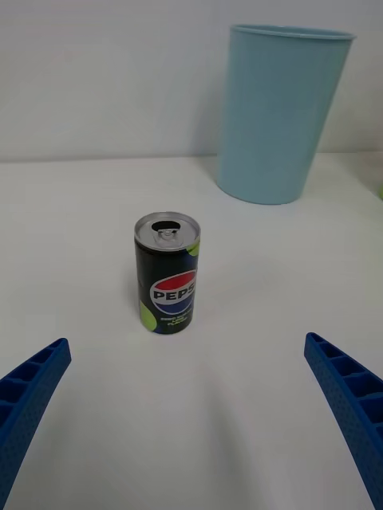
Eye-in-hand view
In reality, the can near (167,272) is 49 millimeters wide.
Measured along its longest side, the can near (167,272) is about 109 millimeters.
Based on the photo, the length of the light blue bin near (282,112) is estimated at 264 millimeters.
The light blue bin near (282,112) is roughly 145 millimeters across.
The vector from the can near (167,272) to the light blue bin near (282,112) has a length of 292 millimeters.
